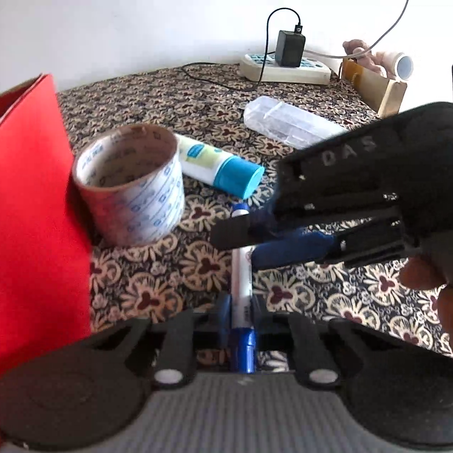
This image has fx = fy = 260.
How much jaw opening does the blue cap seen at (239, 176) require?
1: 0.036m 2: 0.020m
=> 1
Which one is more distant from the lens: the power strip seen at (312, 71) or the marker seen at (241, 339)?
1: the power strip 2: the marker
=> 1
